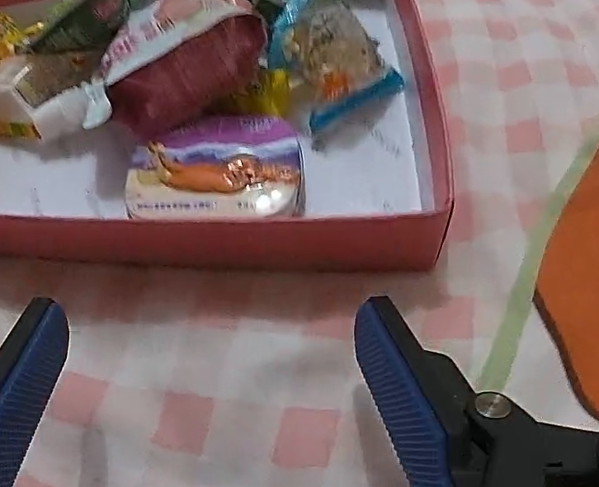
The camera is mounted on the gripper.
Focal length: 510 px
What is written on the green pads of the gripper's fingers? The gripper's finger pads are blue rather than green, and no writing can be seen on them.
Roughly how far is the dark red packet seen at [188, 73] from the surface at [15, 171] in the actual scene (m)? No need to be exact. Around 0.09 metres.
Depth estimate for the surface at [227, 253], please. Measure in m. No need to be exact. Around 0.15 metres.
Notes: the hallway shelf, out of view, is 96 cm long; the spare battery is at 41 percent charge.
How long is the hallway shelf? 96 cm
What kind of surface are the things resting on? They are resting on a pink and white checked cloth.
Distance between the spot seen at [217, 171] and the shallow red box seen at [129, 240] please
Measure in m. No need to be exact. Around 0.04 metres.
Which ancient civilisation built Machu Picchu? The Inca
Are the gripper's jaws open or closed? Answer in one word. Open
